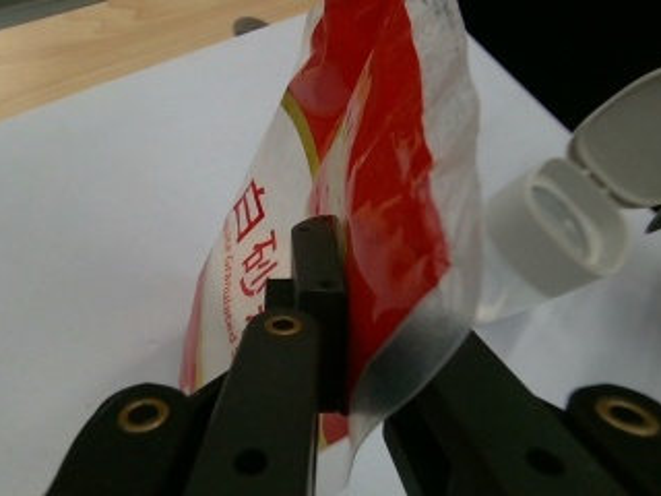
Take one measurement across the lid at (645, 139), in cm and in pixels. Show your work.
True size ≈ 8.1 cm
Opposite edges: (645, 75), (645, 205)
Apparent size = 205 - 75 = 130 px
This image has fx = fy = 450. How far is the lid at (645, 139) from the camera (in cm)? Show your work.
Depth = focal length × true size / apparent size = 450 × 8.1 / 130 = 28.0 cm
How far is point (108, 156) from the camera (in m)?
0.283
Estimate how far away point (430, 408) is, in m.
0.063
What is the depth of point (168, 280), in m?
0.262
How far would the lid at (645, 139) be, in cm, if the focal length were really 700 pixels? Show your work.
Depth = focal length × true size / apparent size = 700 × 8.1 / 130 = 43.6 cm
